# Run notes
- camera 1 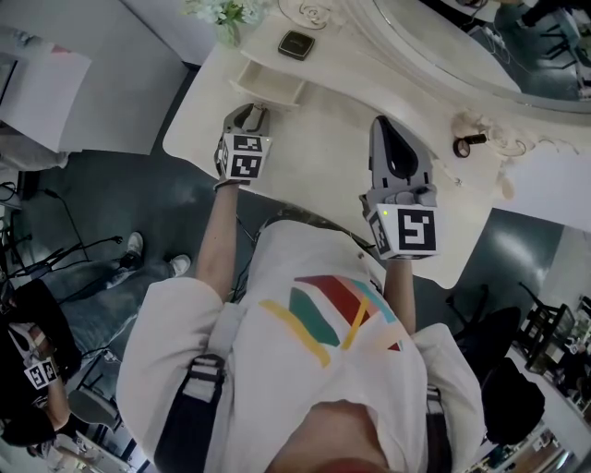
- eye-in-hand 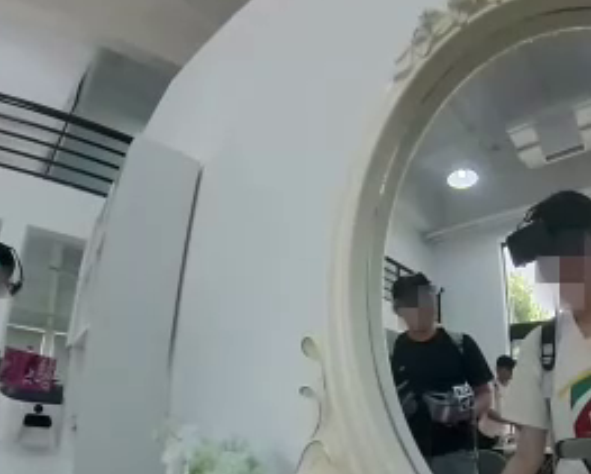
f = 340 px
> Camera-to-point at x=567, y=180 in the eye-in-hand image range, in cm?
~29 cm
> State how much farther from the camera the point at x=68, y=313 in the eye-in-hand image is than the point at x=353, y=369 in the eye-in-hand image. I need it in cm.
~263 cm
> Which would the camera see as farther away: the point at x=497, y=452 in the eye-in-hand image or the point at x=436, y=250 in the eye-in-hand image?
the point at x=436, y=250 in the eye-in-hand image
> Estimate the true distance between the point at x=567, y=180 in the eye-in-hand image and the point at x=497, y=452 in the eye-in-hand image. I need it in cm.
~26 cm
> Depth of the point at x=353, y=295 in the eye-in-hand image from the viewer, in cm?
~39 cm
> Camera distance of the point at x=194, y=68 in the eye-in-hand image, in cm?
~234 cm
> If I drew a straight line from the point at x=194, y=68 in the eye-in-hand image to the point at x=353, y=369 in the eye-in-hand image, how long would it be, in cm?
~250 cm
